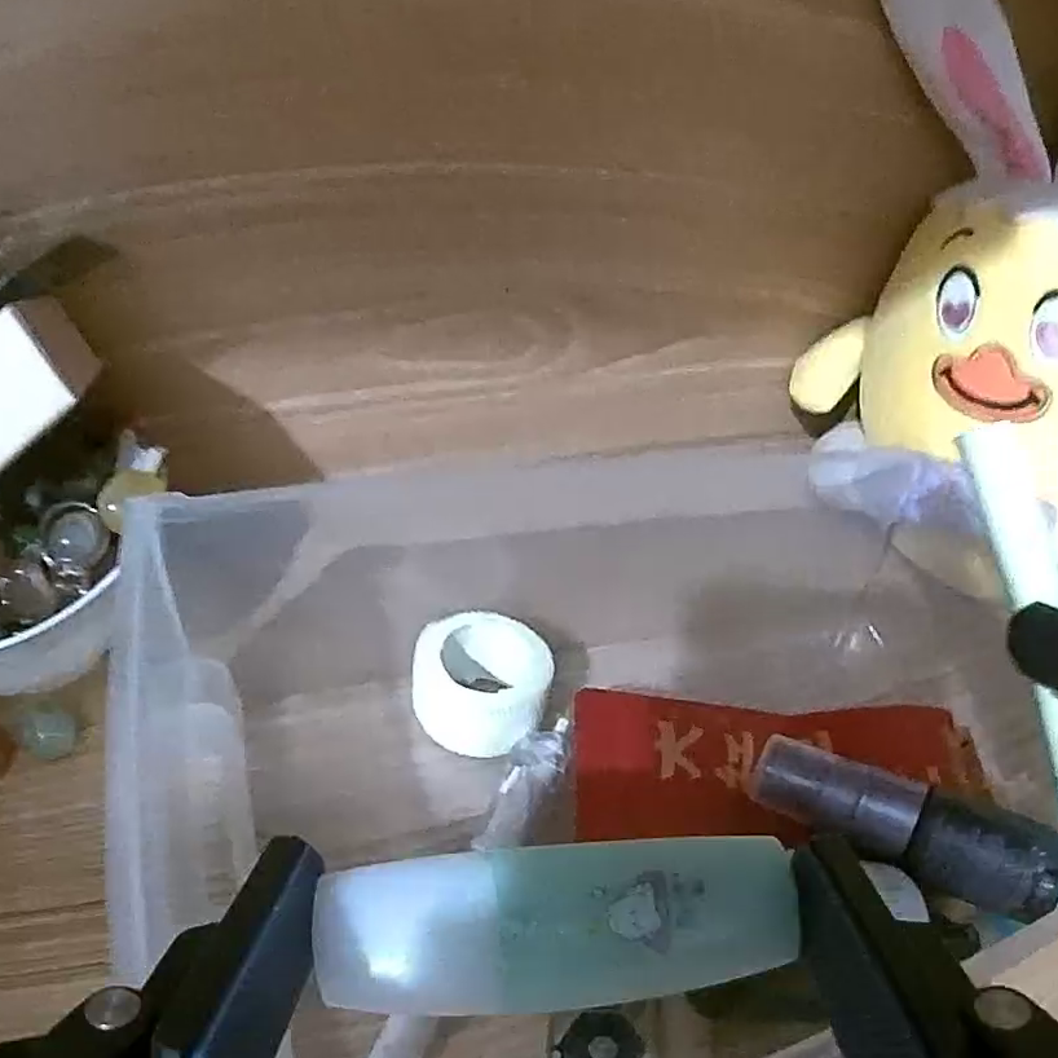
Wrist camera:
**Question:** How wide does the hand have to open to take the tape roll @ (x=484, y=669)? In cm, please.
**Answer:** 3.8 cm

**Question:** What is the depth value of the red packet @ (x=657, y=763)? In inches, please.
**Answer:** 8.4 in

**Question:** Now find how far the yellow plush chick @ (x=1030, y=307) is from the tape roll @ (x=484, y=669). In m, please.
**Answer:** 0.234 m

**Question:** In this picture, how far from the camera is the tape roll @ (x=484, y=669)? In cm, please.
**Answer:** 22.8 cm

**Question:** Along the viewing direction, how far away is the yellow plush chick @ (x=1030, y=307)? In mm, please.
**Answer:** 235 mm

